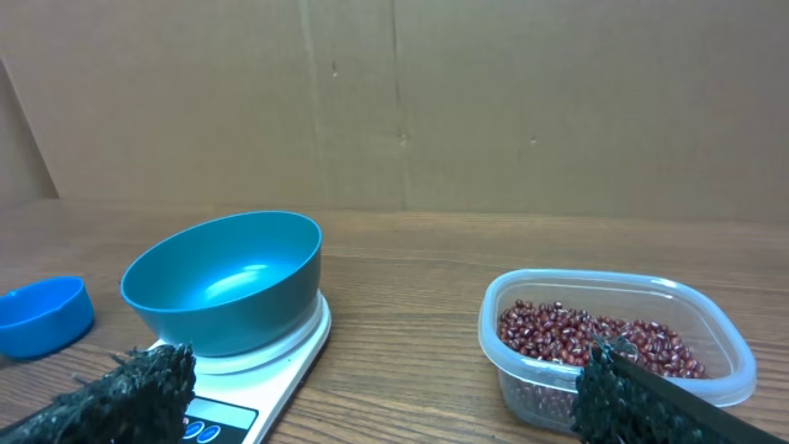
1. If this image were split down the middle into two tiles, which tile would hold the part of the white scale at 248,382, right or left?
left
2. If a crop mistakenly cut the blue bowl at 220,287 out of the photo, which half was removed, left or right?
left
3. Using clock directions with 12 straight ahead, is the blue bowl at 220,287 nearer 9 o'clock or 3 o'clock for someone in front of the camera facing it?
3 o'clock
